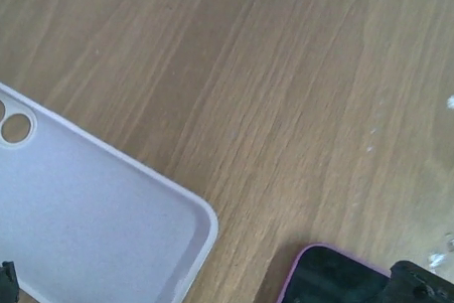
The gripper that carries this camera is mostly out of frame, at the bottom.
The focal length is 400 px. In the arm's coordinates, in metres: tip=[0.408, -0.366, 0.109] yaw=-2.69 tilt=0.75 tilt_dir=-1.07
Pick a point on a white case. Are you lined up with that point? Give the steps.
White case: at (107, 241)
Spot straight below the gripper: (209, 281)
Error right in the image ≈ -0.048 m
Error up in the image ≈ 0.019 m
Image right, in the arm's axes = (cos(yaw), sin(yaw)) = (cos(-2.69), sin(-2.69)) = (-0.900, -0.436)
Image up, in the arm's axes = (-sin(yaw), cos(yaw)) = (0.436, -0.900)
Move = error right · image right + error up · image up = -0.048 · (-0.900, -0.436) + 0.019 · (0.436, -0.900) = (0.051, 0.004) m
Goal = tip + move = (0.408, -0.366) + (0.051, 0.004) = (0.459, -0.362) m
Distance to move = √(0.051² + 0.004²) = 0.051 m
Lined up (within 0.02 m)? 0.051 ≥ 0.02, so no
